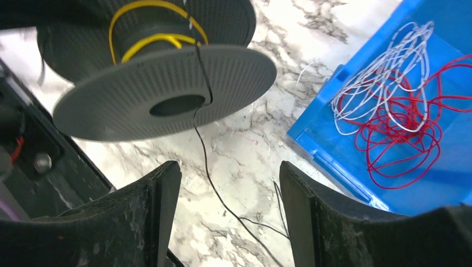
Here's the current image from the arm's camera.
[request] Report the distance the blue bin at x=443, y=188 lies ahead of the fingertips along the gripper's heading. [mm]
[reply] 20 millimetres
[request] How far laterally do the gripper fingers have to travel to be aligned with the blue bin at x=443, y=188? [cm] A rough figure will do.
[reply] right 19 centimetres
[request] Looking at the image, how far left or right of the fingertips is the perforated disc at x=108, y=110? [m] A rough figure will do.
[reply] left 0.09 metres
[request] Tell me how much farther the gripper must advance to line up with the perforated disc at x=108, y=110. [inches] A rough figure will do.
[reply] 2 inches
